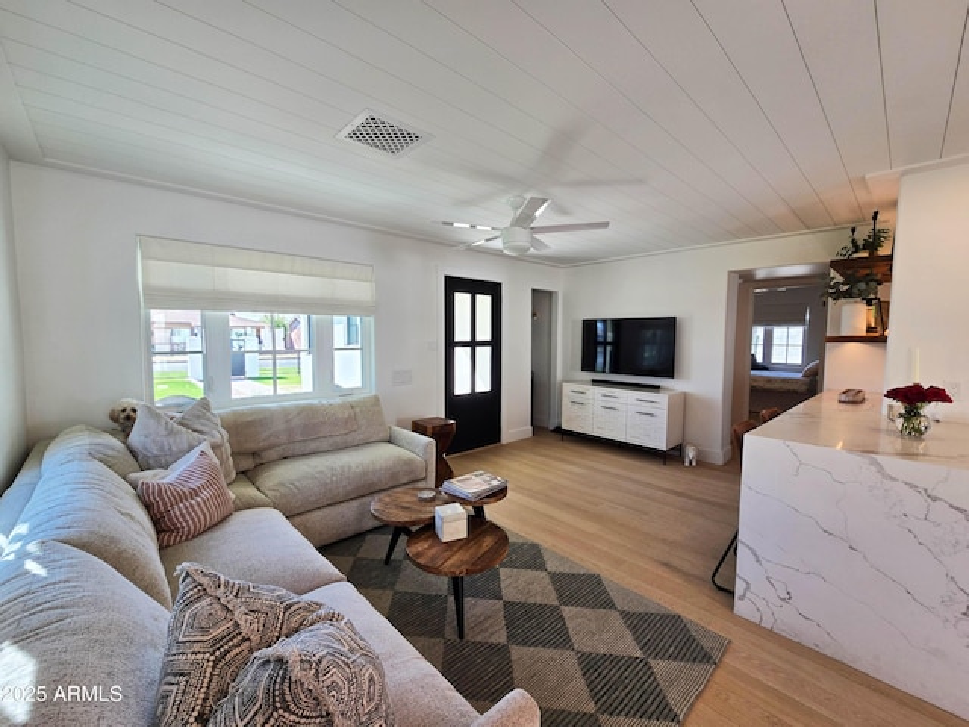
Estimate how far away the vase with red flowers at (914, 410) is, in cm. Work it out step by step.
Opposite edges: (885, 398), (952, 398)
Actual span ≈ 32.7 cm
Span in the image = 952 − 885 = 67 px
Focal length ≈ 400 px
Depth = focal length × actual span ÷ span in the image = 400 × 32.7 ÷ 67 = 195.2 cm
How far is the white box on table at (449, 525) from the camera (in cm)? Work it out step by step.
Opposite edges: (451, 502), (451, 541)
Actual span ≈ 19.6 cm
Span in the image = 541 − 502 = 39 px
Depth = focal length × actual span ÷ span in the image = 400 × 19.6 ÷ 39 = 201.0 cm
